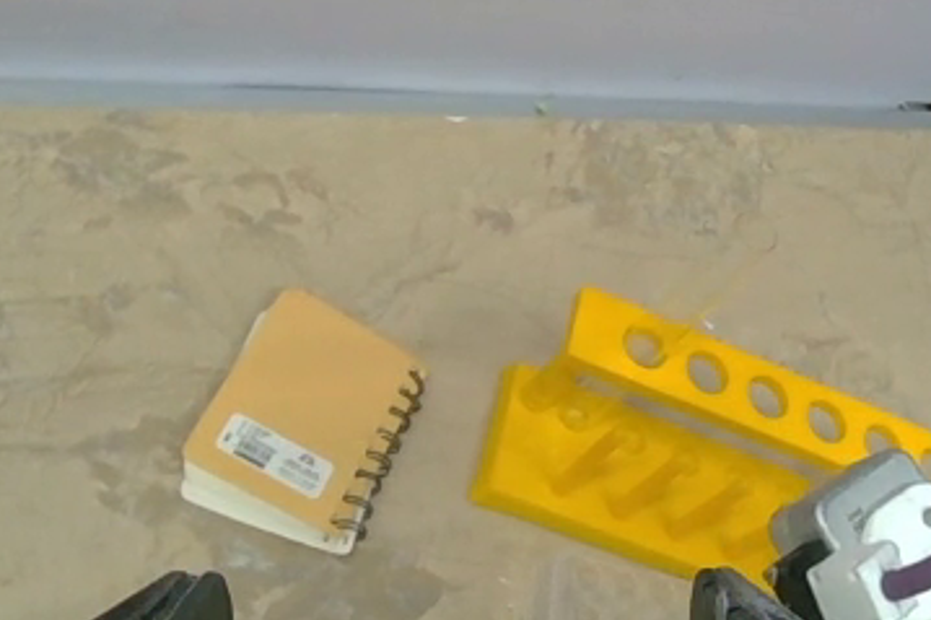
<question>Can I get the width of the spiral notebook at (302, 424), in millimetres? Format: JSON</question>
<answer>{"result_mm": 84}</answer>
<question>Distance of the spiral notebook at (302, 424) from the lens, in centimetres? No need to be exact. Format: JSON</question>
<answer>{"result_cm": 51}</answer>
